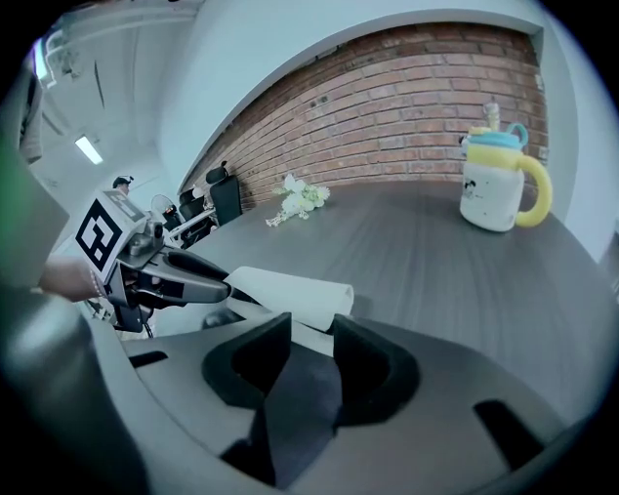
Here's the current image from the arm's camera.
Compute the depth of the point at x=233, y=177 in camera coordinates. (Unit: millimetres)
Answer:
Approx. 1158 millimeters.
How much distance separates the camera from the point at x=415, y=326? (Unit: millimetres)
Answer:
Approx. 113 millimeters.
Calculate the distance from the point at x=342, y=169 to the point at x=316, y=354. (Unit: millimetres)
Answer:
Approx. 825 millimeters.
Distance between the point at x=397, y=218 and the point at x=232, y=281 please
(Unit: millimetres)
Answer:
Approx. 320 millimeters.
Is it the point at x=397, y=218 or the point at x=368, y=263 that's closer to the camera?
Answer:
The point at x=368, y=263.
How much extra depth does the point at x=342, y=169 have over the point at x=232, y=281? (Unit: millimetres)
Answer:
Approx. 555 millimeters.
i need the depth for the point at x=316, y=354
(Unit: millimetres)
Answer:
Approx. 121 millimeters.
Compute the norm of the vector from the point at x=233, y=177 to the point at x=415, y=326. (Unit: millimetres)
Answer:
Approx. 1480 millimeters.
